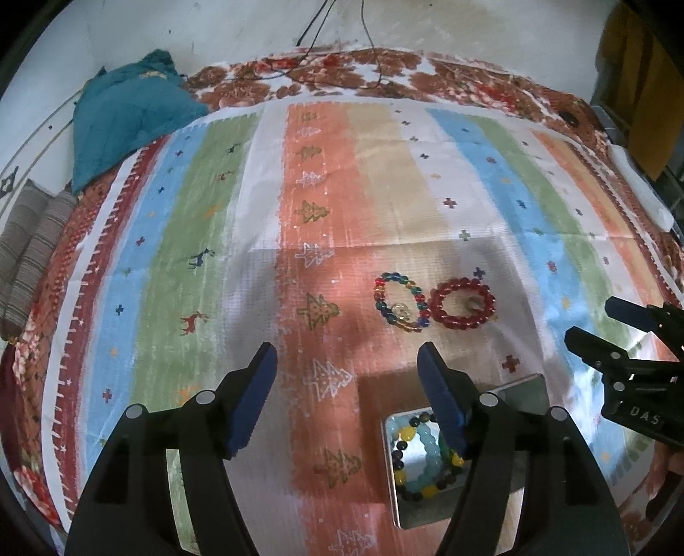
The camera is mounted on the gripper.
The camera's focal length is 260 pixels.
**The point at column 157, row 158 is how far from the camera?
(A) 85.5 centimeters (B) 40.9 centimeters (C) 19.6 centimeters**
B

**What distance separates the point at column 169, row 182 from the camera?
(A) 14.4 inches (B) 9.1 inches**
A

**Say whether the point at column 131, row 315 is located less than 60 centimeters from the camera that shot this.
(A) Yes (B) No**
A

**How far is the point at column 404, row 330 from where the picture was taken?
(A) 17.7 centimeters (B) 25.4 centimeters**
B

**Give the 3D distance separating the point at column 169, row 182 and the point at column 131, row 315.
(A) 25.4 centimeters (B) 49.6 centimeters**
A

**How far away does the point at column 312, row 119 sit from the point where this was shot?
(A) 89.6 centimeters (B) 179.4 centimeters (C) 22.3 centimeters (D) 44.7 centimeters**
D

